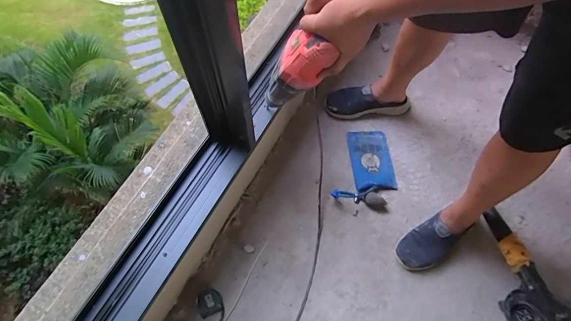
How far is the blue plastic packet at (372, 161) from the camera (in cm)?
114.0
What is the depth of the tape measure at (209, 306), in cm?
94.8
